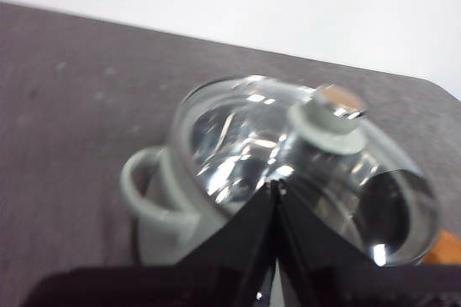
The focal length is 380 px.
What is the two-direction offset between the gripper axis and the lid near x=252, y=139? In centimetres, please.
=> The in-plane displacement from the gripper axis to the lid near x=252, y=139 amounts to 2.4 cm left and 9.8 cm down.
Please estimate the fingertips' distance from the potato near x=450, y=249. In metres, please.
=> Measured from the fingertips, the potato near x=450, y=249 is 0.405 m away.
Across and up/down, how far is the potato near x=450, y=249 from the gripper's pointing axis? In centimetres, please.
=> In the gripper's own frame, pointing the fingers straight at the potato near x=450, y=249 calls for a shift of 20.6 cm right and 23.7 cm down.
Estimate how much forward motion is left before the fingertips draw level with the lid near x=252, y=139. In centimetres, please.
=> The approach-axis offset between the TCP and the lid near x=252, y=139 is 26.1 cm.
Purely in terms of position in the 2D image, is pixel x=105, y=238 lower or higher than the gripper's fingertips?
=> In the 2D image, pixel x=105, y=238 appears lower than the gripper's fingertips.
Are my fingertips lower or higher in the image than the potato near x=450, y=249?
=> In the image, the fingertips appear higher than the potato near x=450, y=249.
